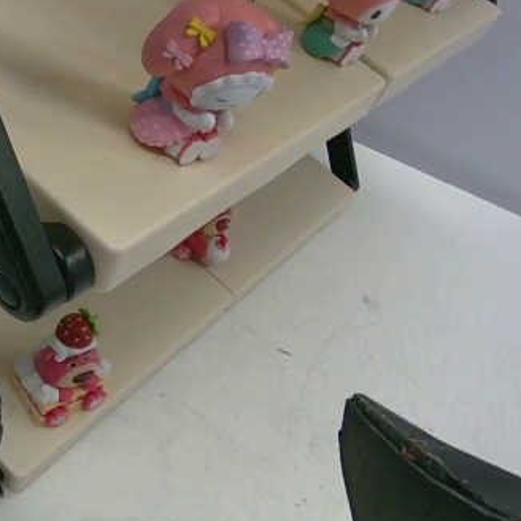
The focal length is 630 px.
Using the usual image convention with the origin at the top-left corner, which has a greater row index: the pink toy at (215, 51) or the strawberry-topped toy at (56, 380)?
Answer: the strawberry-topped toy
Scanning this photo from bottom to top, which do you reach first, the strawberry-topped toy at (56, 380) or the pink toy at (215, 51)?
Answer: the strawberry-topped toy
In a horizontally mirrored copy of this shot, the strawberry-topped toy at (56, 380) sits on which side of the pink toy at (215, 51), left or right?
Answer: right
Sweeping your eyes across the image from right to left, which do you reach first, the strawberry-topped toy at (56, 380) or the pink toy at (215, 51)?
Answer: the pink toy
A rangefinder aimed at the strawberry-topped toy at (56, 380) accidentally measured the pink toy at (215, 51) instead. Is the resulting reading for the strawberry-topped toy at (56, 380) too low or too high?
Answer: too low
